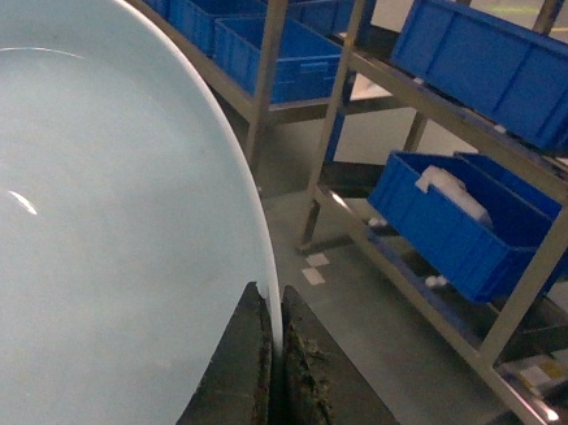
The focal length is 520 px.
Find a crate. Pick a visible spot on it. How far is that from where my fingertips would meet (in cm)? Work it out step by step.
Where the fingertips would meet: pixel (264, 300), depth ≈ 10.1 cm
Crate: pixel (554, 92), depth ≈ 92.7 cm
Ahead = object depth - fingertip depth = 92.7 - 10.1 = 82.6 cm
Right of the fingertips ≈ 59.4 cm
Down from the fingertips ≈ -18.4 cm
Straight-line distance = √(ahead² + right² + down²) = √(82.6² + 59.4² + (-18.4)²) = 103.4 cm
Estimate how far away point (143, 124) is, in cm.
12.4
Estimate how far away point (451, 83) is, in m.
1.118
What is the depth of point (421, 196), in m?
1.313
